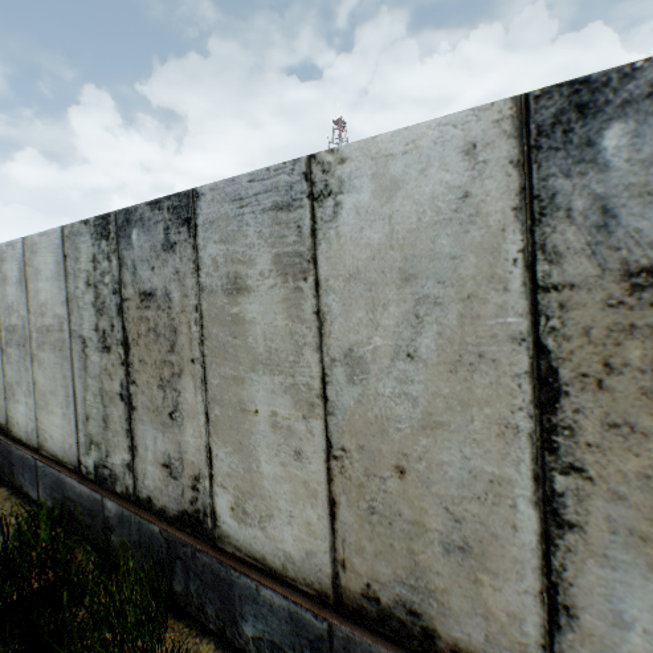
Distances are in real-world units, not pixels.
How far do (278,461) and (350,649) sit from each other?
119 cm

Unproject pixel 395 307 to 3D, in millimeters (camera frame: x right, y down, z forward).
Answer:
(383, -115, 2400)

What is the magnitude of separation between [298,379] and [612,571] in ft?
5.98

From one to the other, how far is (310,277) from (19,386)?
18.3 ft

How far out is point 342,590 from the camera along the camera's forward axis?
2889 millimetres

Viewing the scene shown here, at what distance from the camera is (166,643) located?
3806 millimetres

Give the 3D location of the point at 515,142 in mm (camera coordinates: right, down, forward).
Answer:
(874, -858, 1927)

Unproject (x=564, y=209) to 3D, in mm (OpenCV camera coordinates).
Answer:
(1041, -518, 1860)

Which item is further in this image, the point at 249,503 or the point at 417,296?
the point at 249,503

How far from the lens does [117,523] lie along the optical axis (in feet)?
15.0

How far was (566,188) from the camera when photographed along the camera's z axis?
6.05ft

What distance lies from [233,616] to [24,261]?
501 centimetres

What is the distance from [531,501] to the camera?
6.97ft

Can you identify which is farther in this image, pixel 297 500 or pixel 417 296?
pixel 297 500

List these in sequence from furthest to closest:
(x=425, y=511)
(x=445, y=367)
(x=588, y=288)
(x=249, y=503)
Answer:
1. (x=249, y=503)
2. (x=425, y=511)
3. (x=445, y=367)
4. (x=588, y=288)

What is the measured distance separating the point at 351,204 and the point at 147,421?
9.66ft

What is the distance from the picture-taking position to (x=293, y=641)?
316 cm

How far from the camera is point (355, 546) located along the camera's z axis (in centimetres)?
278

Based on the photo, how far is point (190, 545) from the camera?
3.80 m

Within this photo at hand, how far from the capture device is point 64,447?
5.29m

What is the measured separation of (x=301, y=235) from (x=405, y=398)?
1.20 meters

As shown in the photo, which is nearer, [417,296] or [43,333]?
[417,296]

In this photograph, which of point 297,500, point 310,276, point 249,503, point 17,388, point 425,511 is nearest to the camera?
point 425,511
